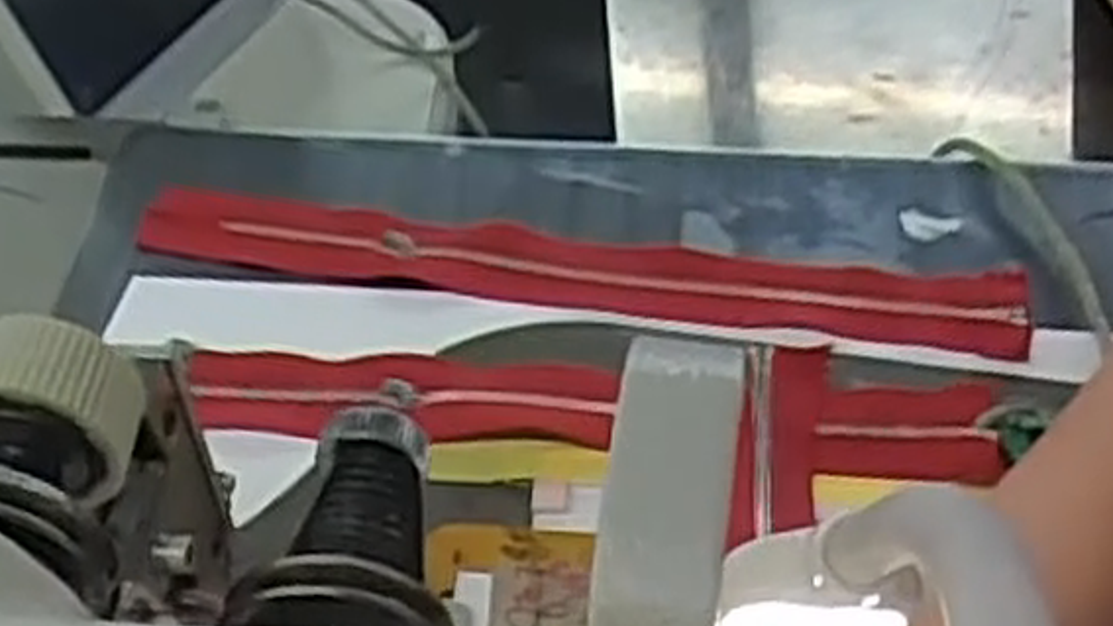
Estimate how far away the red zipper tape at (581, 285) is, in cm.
50.8
